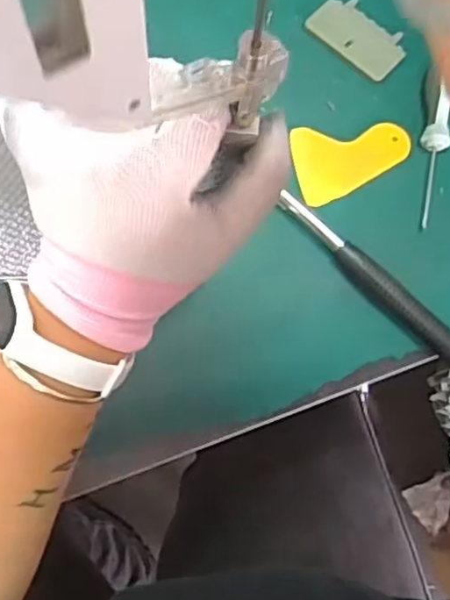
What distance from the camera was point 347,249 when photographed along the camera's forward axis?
538mm

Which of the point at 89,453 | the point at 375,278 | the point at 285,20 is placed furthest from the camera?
the point at 285,20

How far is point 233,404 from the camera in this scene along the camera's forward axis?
0.508 metres

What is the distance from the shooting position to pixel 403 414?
126.0 cm

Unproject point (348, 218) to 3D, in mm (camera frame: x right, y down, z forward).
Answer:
(104, -69, 578)

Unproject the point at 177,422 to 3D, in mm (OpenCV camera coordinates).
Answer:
(-35, 90, 501)

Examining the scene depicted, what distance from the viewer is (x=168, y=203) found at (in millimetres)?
263

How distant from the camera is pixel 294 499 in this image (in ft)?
2.137

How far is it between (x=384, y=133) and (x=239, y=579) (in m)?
0.372

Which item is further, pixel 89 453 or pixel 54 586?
pixel 54 586

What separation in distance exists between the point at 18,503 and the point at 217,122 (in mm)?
203

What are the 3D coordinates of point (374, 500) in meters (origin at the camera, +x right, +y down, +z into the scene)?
(0.146, 0.197, 0.685)

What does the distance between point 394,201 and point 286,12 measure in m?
0.196

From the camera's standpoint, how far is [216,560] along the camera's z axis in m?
0.651

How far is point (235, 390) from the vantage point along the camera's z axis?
511mm

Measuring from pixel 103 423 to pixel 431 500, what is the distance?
0.890m

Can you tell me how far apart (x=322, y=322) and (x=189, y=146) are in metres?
0.293

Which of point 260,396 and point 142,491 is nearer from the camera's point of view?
point 260,396

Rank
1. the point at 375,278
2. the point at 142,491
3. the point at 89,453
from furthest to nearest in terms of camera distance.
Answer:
1. the point at 142,491
2. the point at 375,278
3. the point at 89,453

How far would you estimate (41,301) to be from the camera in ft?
1.023

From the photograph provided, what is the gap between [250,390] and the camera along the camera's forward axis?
511 mm

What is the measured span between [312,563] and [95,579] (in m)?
0.222

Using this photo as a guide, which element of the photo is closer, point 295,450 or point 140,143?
point 140,143
